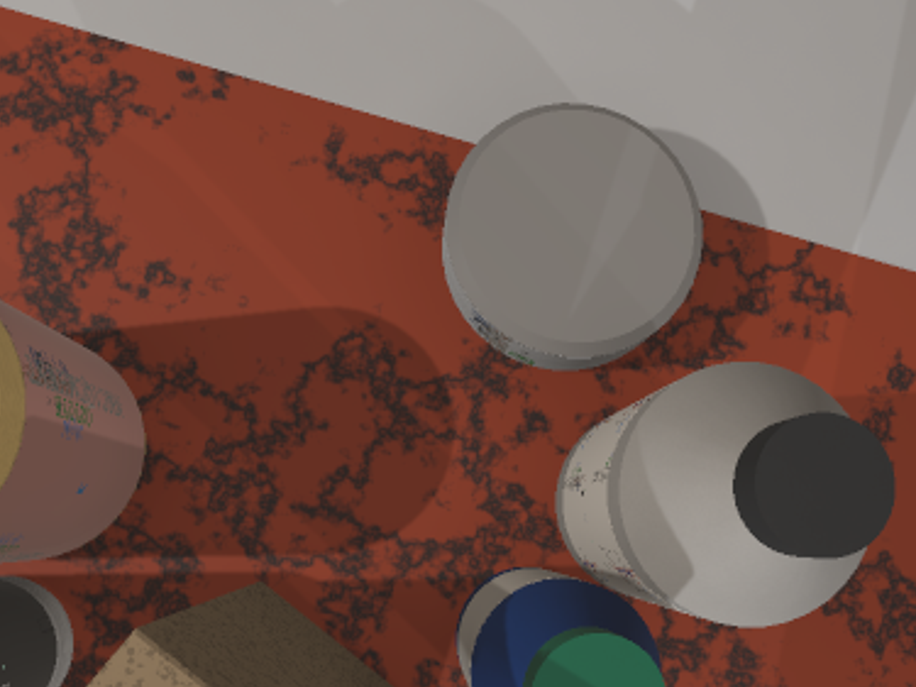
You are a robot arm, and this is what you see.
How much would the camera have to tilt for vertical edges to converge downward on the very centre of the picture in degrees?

11 degrees

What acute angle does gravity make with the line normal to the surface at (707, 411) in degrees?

55 degrees

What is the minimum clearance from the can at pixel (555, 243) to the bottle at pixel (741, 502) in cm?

1.8cm

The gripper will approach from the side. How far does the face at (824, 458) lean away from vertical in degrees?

90 degrees

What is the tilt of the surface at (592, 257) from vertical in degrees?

90 degrees

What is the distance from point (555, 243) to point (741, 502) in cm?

13.3cm

